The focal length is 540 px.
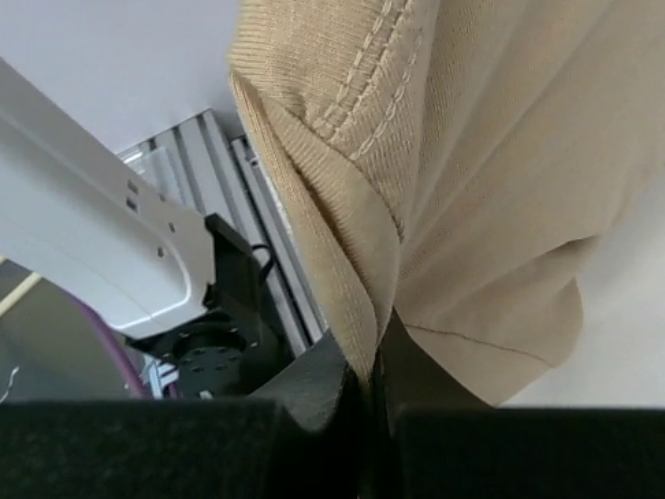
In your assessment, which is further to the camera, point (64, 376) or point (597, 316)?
point (64, 376)

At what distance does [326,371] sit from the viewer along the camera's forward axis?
9.3cm

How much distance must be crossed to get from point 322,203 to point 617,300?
353mm

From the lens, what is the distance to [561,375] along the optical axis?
35.6 centimetres

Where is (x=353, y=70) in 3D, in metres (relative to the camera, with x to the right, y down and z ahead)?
(0.003, -0.029, 0.085)

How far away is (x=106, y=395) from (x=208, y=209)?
188 millimetres

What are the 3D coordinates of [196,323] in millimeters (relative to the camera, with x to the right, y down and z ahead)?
(-73, 40, 298)

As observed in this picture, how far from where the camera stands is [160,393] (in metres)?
0.442

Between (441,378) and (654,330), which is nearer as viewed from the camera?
(441,378)

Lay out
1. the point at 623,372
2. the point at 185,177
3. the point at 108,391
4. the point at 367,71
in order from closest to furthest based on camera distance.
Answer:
1. the point at 367,71
2. the point at 623,372
3. the point at 108,391
4. the point at 185,177

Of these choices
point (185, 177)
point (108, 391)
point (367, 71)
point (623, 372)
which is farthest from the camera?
point (185, 177)

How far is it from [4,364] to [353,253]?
0.517 meters

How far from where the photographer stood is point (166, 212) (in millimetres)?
277

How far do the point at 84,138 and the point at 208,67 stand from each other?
0.363m

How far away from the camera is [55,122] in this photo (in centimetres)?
22.3

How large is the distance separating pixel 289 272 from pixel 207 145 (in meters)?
0.195

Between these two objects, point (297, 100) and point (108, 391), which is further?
point (108, 391)

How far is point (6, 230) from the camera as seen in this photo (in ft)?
0.749

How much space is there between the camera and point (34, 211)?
8.78 inches

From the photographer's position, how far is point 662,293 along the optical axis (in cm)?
36.3

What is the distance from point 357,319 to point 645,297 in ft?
1.152

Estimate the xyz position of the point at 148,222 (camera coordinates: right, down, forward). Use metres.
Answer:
(-0.086, -0.013, 0.259)

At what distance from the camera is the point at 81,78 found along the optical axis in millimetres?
529
